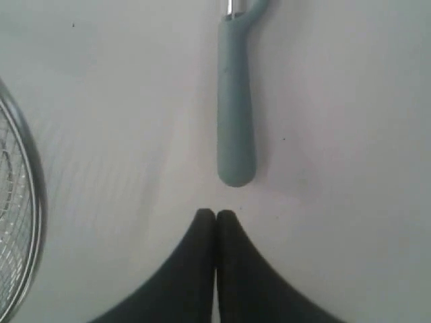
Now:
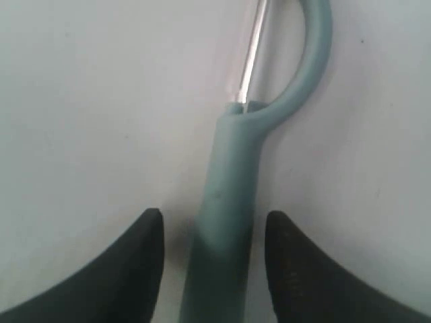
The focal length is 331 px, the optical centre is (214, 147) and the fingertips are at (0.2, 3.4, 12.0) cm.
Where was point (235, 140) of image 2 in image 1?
[230, 37]
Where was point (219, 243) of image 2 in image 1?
[232, 99]
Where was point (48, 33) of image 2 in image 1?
out of view
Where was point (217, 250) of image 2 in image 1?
[234, 104]
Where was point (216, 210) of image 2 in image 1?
[227, 79]
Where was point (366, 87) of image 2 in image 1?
out of view
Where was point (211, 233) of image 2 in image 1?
[228, 95]
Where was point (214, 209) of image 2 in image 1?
[225, 78]
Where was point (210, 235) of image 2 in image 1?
[228, 96]
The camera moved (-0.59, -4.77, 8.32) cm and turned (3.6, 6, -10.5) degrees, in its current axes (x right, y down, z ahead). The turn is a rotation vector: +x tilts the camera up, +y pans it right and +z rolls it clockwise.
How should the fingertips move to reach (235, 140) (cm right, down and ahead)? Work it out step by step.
Same point in image 1: (230, 37)
Lens distortion: small
With the camera's turn undone = (230, 37) rotated by (-3.6, -6, 10.5) degrees = (213, 61)
Parallax in y = 61 - 140 = -79 px
Pixels from centre = 61 - 147 = -86 px
Depth = (focal length * move down - pixels from centre * move ahead) / parallax = (331 * (-4.77) - (-86) * 8.32) / (-79) = (-1578.87 - (-715.52)) / (-79) = -863.35 / (-79) = 10.9 cm
Right of the camera = (x - centre x) * depth / focal length = (235 - 214) * 10.9 / 331 = 0.7 cm
Down from the camera = (y - centre y) * depth / focal length = (140 - 147) * 10.9 / 331 = -0.2 cm
Offset = (right, down, depth) - fingertips = (0.7, -0.2, 10.9) - (0.2, 3.4, 12.0) = (0.5, -3.6, -1.1) cm
Between the fingers? no
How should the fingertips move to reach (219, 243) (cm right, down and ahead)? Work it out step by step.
Same point in image 1: (232, 99)
Lens distortion: small
With the camera's turn undone = (232, 99) rotated by (-3.6, -6, 10.5) degrees = (204, 121)
Parallax in y = 121 - 243 = -122 px
Pixels from centre = 121 - 147 = -26 px
Depth = (focal length * move down - pixels from centre * move ahead) / parallax = (331 * (-4.77) - (-26) * 8.32) / (-122) = (-1578.87 - (-216.32)) / (-122) = -1362.55 / (-122) = 11.2 cm
Right of the camera = (x - centre x) * depth / focal length = (219 - 214) * 11.2 / 331 = 0.2 cm
Down from the camera = (y - centre y) * depth / focal length = (243 - 147) * 11.2 / 331 = 3.2 cm
Offset = (right, down, depth) - fingertips = (0.2, 3.2, 11.2) - (0.2, 3.4, 12.0) = (0.0, -0.2, -0.8) cm
Between the fingers? yes
